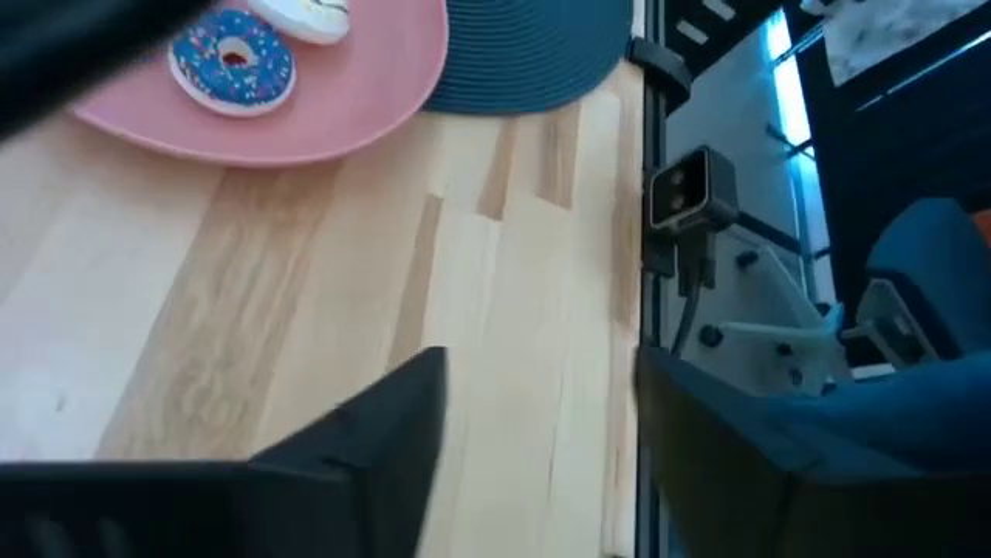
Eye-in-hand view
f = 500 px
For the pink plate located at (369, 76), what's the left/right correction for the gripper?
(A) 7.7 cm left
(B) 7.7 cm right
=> A
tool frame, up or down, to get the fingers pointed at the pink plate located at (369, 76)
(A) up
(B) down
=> A
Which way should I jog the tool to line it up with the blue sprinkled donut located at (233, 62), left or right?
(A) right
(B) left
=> B
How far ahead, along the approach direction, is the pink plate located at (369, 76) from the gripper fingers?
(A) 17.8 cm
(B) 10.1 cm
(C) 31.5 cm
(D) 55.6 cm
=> A
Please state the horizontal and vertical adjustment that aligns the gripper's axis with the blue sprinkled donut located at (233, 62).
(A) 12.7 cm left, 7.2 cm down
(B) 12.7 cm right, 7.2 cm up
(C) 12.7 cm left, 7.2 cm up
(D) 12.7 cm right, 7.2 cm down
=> C
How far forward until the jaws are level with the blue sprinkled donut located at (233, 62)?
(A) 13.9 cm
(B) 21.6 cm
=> A
